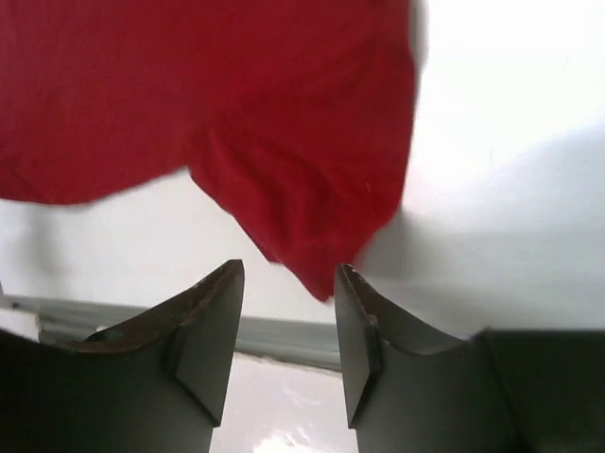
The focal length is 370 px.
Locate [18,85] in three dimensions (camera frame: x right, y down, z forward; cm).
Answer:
(-35.1, -18.2, 45.2)

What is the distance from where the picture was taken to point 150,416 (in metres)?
0.065

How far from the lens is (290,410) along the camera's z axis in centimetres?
28.9

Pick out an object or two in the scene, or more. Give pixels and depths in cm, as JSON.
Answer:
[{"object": "smooth white bench", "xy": [492, 113], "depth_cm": 17.8}, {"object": "metal rail", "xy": [285, 334], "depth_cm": 28.5}, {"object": "red t-shirt", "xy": [237, 113], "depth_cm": 26.6}]

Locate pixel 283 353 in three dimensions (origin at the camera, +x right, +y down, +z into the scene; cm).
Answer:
(-1.5, 9.5, 28.9)

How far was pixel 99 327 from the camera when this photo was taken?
1.496 ft

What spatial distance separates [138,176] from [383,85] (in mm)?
252

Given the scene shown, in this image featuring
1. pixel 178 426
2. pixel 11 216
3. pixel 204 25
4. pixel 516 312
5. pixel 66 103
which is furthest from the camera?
pixel 11 216

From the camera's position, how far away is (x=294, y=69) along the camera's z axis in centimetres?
23.3

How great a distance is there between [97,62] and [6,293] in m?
0.513

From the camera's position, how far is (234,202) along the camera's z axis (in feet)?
0.898

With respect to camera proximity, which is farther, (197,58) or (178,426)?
(197,58)

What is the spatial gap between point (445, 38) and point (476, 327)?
6.03 inches

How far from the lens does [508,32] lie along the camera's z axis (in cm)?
16.8

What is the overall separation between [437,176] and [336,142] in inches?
2.53

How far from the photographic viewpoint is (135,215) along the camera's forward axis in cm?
36.6

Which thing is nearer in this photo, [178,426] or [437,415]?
[437,415]

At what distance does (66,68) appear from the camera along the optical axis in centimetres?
38.4
